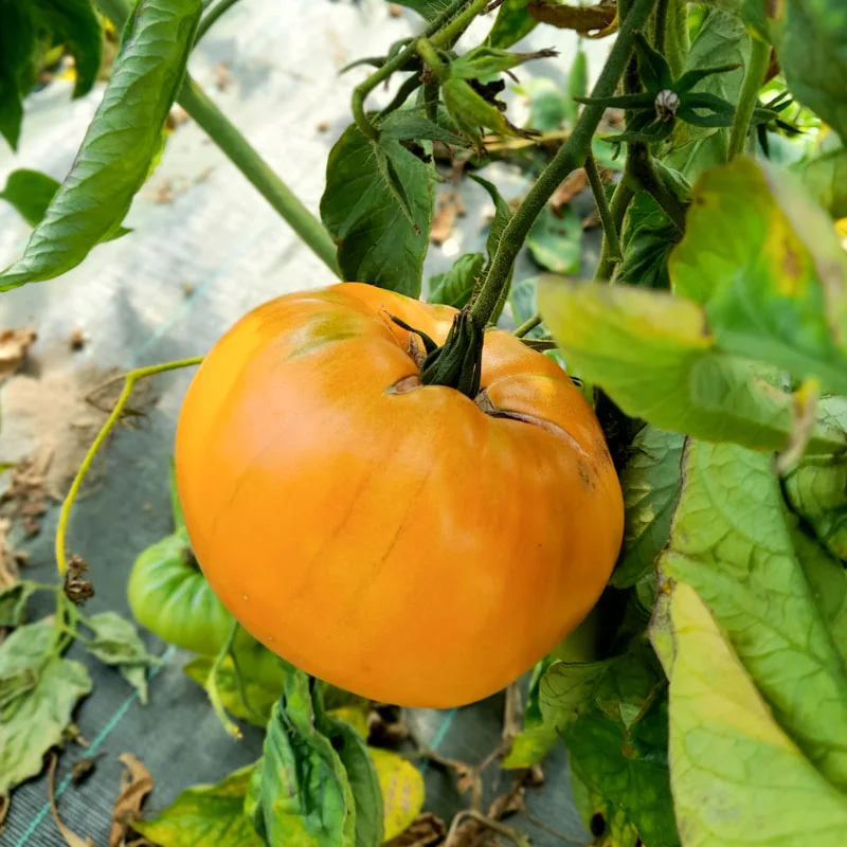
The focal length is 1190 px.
Query: the green leaf seen at (378, 211), width
(Unit: mm)
Result: 29 mm or so.
Query: Planning a pinch grasp: is the ripening tomato seen at (395, 499) narrower than the 200 mm finger gap?
Result: Yep
Query: Measure the ripening tomato seen at (395, 499) to the yellowing leaf seen at (398, 790), straight line. (Unit: mm)
Result: Just about 213 mm.
Query: Which would the camera see as farther away: the green leaf seen at (378, 211) or the yellowing leaf seen at (398, 790)?
Result: The yellowing leaf, it's more distant.
Query: Length of the straight line joining the green leaf seen at (378, 211) and the tomato calyx seen at (453, 355), in mm?
Result: It comes to 63 mm.
